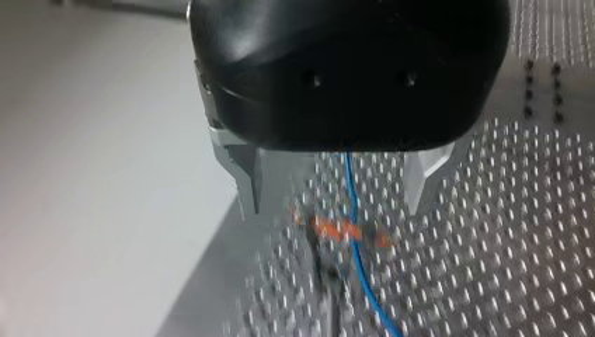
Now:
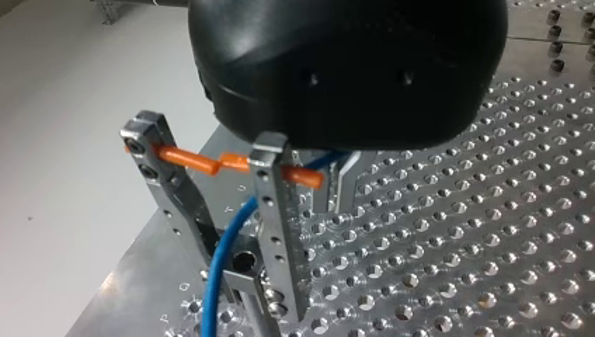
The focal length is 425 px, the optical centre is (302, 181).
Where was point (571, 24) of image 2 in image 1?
[543, 74]
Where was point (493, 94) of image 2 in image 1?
[476, 136]
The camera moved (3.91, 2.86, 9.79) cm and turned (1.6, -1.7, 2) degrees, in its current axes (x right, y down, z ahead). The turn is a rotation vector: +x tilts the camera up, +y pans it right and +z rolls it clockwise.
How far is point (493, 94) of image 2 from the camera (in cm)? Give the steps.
Match in image 1: (476, 136)
Lens distortion: small
With the camera's turn undone = (476, 136) rotated by (-1.6, 1.7, -2) degrees = (489, 141)
Disparity in y = 141 - 94 = 47 px
Pixels from centre = 141 - 181 = -40 px
Depth = (focal length · move down - pixels from centre · move ahead) / disparity = (425 · 2.86 - (-40) · 9.79) / 47 = (1215.5 - (-391.6)) / 47 = 1607.1 / 47 = 34.2 cm
